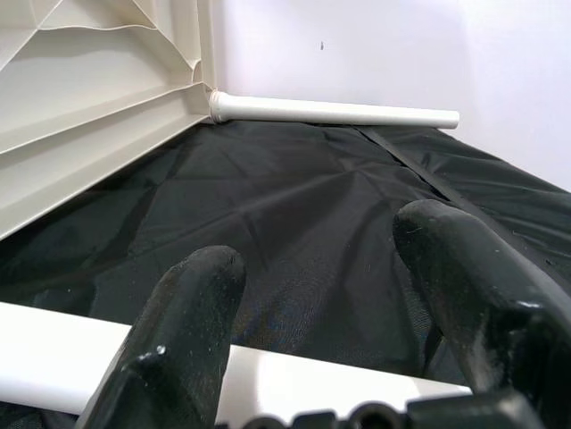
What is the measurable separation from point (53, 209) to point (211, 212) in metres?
0.13

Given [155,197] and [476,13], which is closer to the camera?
[155,197]

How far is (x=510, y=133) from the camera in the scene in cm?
65.4

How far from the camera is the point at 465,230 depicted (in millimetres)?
75

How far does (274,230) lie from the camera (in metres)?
0.27

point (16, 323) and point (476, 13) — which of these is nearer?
point (16, 323)

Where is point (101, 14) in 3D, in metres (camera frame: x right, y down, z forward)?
(-0.152, -0.161, 0.297)

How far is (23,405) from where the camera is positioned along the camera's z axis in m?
0.14

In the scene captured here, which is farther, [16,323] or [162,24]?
[162,24]

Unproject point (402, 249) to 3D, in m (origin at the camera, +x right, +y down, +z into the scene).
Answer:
(0.033, 0.011, 0.102)

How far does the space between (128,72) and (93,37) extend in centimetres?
5.5

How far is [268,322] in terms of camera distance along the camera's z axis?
6.95 inches

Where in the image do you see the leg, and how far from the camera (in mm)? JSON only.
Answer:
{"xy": [54, 343], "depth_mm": 135}

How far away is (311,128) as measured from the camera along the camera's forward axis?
0.55m

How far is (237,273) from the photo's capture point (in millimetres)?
100

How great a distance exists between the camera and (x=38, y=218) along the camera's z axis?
27.1cm

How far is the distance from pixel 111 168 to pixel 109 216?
0.241ft
